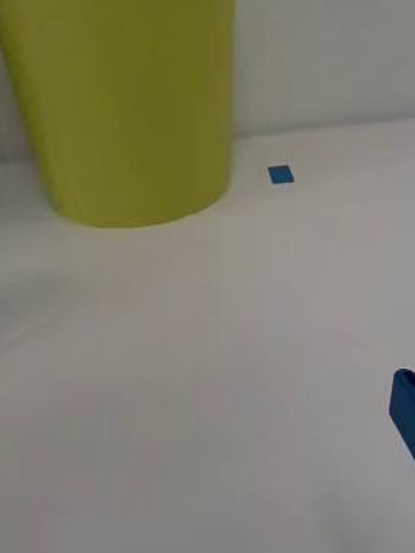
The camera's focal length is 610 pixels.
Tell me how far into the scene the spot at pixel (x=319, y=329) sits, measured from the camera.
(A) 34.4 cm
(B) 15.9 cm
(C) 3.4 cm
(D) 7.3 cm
A
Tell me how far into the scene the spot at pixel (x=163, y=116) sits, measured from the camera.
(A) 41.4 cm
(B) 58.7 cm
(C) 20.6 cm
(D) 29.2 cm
A
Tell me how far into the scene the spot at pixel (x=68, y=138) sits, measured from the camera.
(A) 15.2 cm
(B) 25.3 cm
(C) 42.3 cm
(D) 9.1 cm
C
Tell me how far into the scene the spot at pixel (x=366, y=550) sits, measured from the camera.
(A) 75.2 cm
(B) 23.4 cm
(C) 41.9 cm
B
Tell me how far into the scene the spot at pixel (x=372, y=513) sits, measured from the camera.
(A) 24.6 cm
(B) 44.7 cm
A
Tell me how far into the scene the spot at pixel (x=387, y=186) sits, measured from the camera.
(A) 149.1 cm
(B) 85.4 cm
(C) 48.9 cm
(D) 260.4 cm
C
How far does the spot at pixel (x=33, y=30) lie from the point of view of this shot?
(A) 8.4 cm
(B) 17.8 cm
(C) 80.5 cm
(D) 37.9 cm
D
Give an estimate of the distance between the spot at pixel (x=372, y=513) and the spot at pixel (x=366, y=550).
1.6 cm
